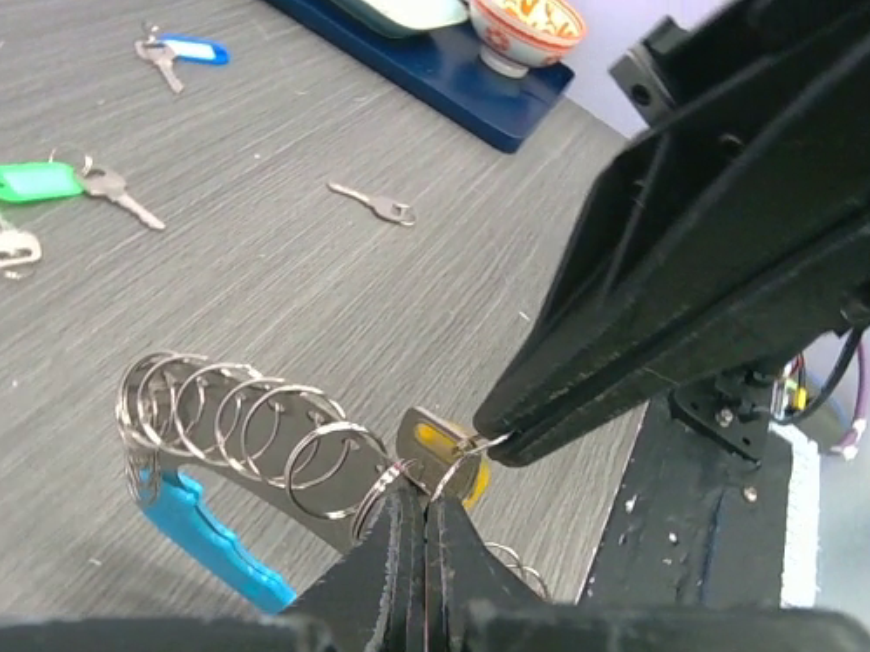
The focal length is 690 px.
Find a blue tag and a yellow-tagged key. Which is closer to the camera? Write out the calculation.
Blue tag: pixel (189, 49), depth ≈ 45.8 cm
Yellow-tagged key: pixel (429, 441), depth ≈ 16.5 cm
Compare the depths: 16.5 < 45.8
Closer: yellow-tagged key
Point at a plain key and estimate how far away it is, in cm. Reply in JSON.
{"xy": [100, 182], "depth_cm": 35.3}
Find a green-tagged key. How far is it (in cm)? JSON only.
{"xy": [39, 180], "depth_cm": 33.4}
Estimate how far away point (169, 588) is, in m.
0.250
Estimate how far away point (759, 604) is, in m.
0.361
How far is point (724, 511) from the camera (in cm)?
39.4
